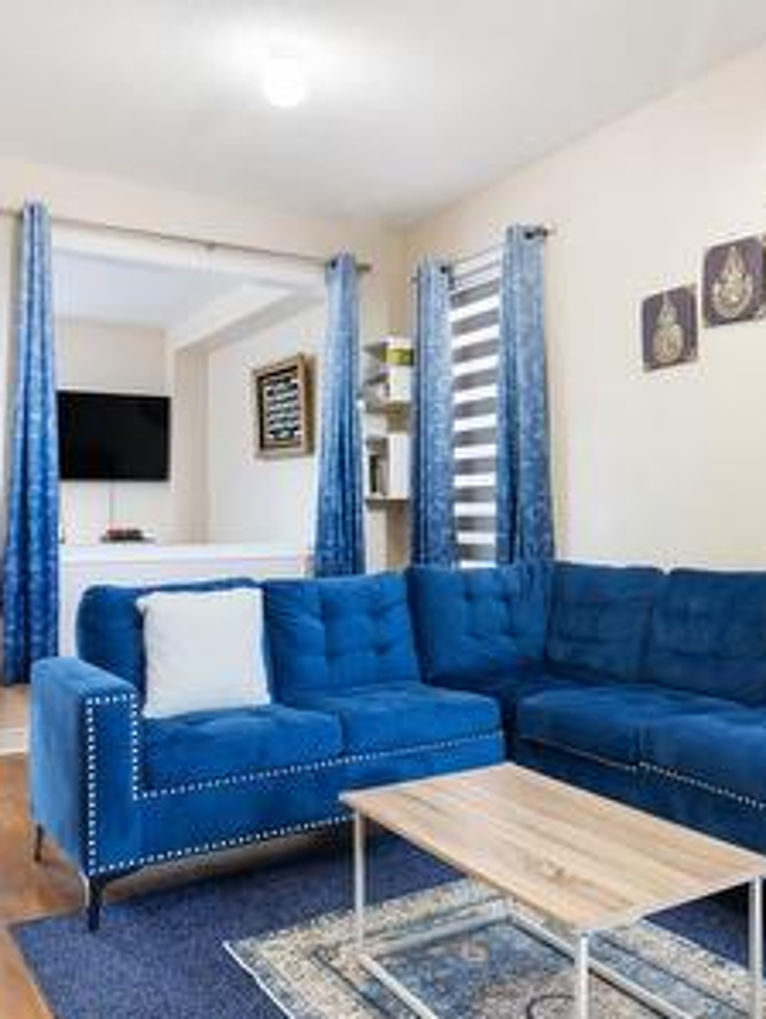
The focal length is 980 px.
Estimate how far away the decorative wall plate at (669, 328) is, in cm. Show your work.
Edge pixels: (669, 288), (669, 368)
Real size: about 31.2 cm
Apparent size = 368 - 288 = 80 px
Distance from the camera = focal length * real size / apparent size = 980 * 31.2 / 80 = 382.2 cm
